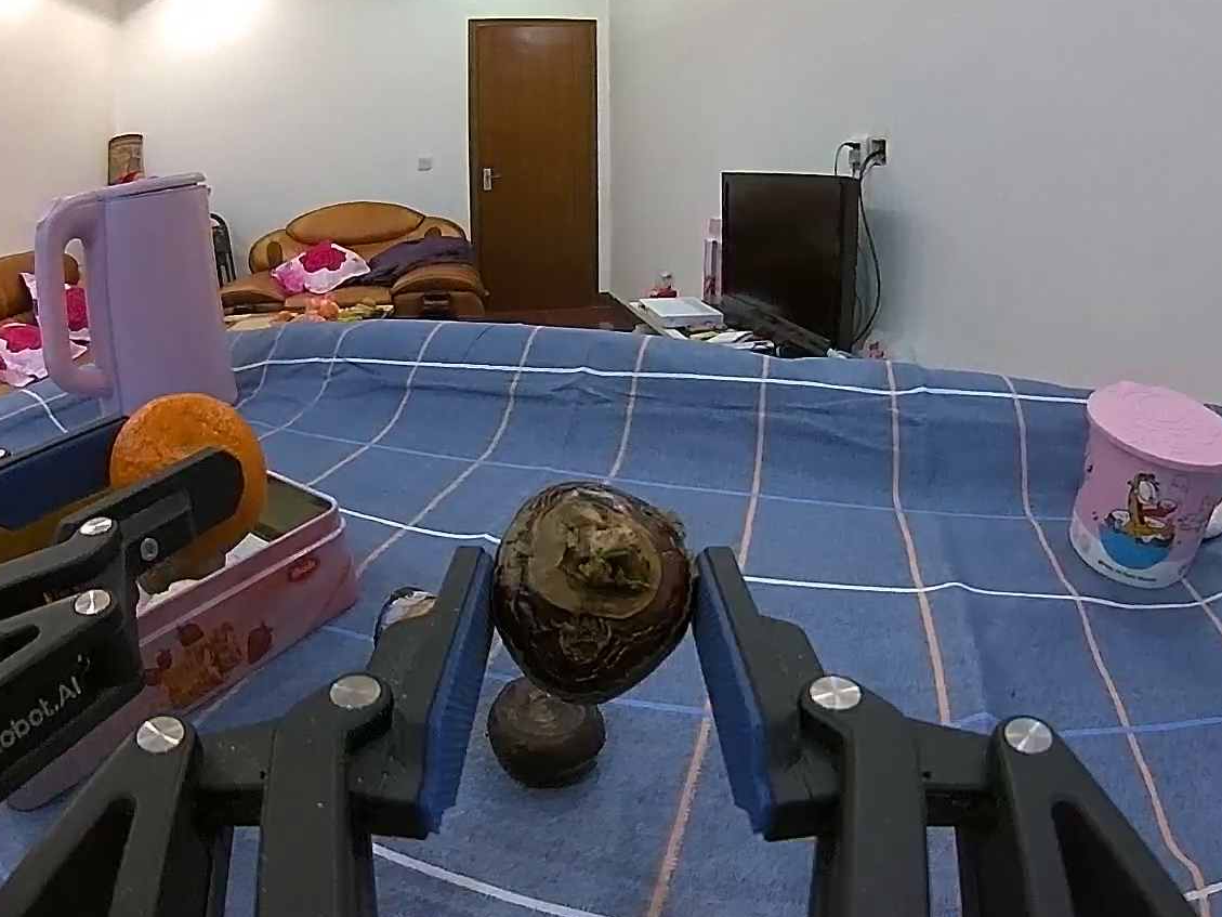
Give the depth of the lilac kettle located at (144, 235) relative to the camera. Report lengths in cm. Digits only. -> 44.3
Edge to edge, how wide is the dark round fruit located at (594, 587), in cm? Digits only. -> 3.6
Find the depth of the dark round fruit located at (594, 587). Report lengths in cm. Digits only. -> 10.8
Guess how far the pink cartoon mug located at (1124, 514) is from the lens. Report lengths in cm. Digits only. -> 25.5
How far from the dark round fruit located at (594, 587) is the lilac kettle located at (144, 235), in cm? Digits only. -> 51.8
